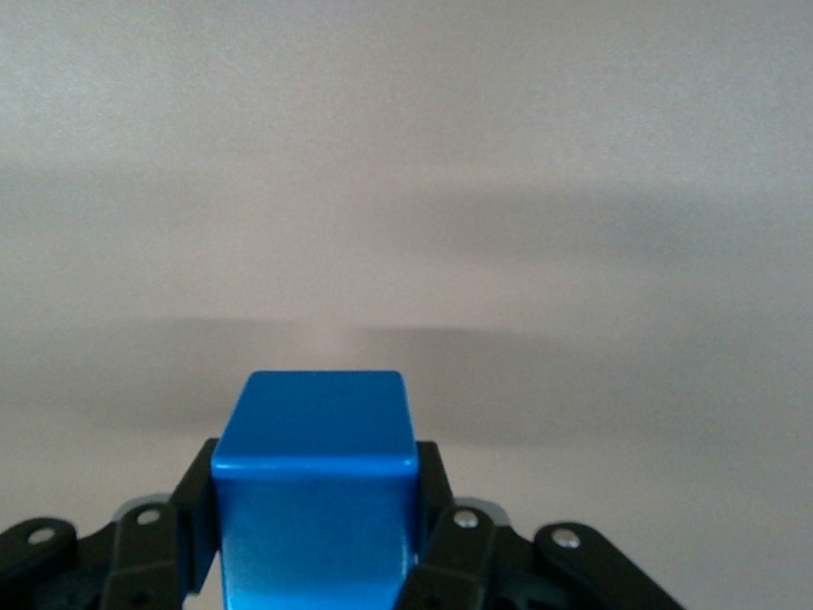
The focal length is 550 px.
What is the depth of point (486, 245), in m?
0.253
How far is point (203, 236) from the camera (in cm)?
25.3
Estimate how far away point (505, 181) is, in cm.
24.7
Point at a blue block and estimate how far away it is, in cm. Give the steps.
Pixel: (311, 495)
Edges: (216, 490), (415, 490)
Apparent span = 415 - 216 = 199 px
Real span ≈ 4.8 cm
Distance from the camera = focal length × real span / apparent span = 550 × 4.8 / 199 = 13.3 cm
